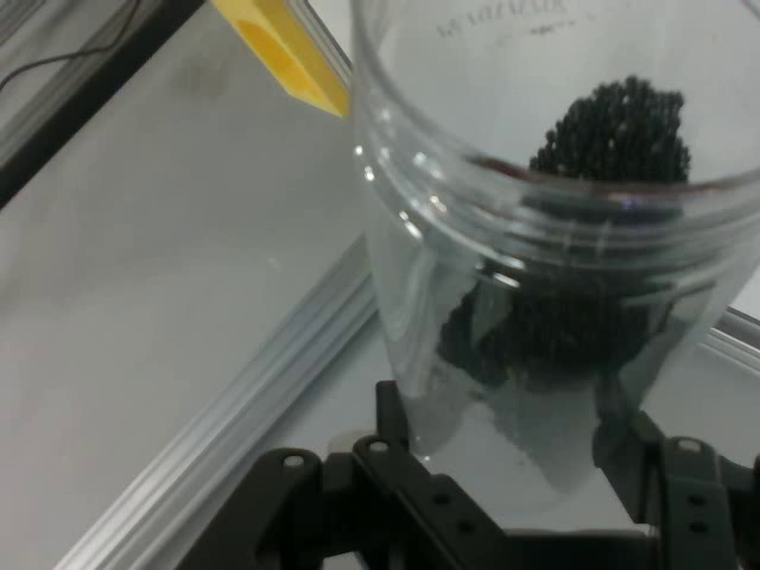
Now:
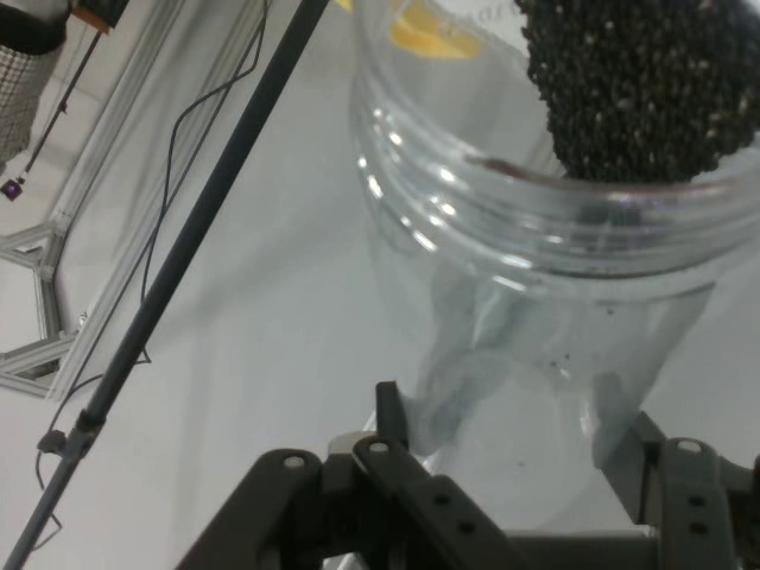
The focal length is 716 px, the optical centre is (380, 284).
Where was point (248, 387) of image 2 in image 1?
[21, 403]
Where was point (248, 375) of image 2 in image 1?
[24, 390]
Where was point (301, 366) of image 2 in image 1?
[88, 391]
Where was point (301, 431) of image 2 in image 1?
[69, 464]
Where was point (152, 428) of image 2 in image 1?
out of view
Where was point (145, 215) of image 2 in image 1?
out of view
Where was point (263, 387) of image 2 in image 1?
[38, 406]
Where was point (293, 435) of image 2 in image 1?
[60, 467]
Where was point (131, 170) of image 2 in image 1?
out of view
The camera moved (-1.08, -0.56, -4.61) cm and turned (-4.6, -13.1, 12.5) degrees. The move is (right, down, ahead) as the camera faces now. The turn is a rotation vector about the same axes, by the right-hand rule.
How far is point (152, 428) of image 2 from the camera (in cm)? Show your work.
In image 1: out of view, so can't triangulate
Depth ≈ 151.3 cm
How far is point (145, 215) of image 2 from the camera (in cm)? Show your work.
In image 1: out of view, so can't triangulate
Depth ≈ 209.5 cm
